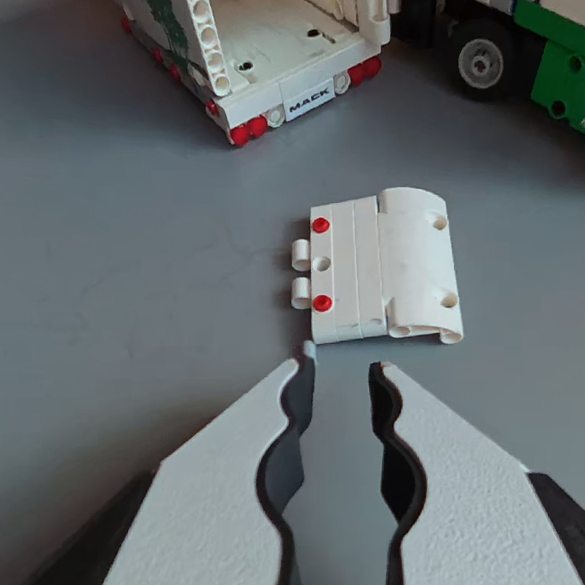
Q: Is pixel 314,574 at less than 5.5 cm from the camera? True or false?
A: False
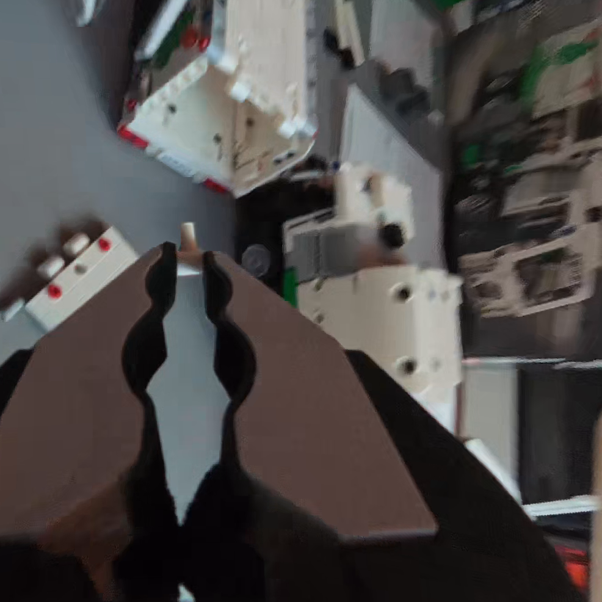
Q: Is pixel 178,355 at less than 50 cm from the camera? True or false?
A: True
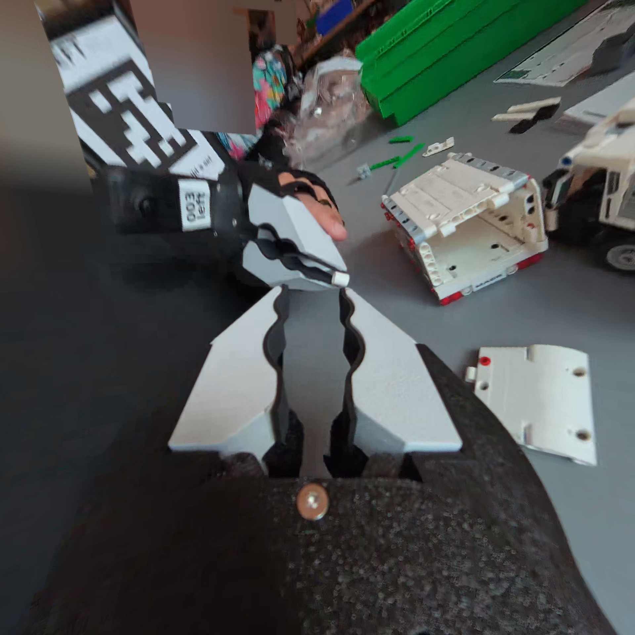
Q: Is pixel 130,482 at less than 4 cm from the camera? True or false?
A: False
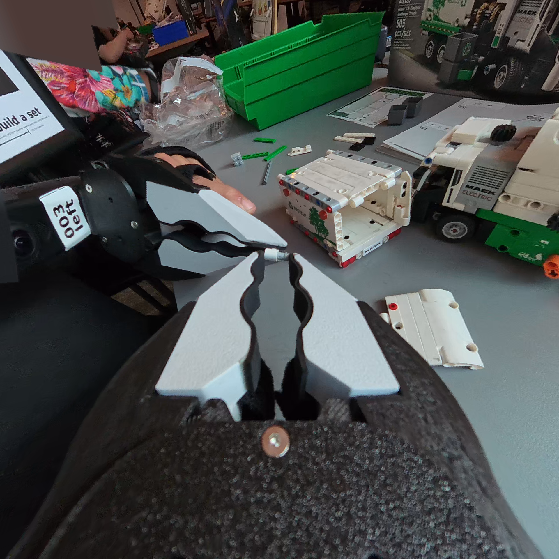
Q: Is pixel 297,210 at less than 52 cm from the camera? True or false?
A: True
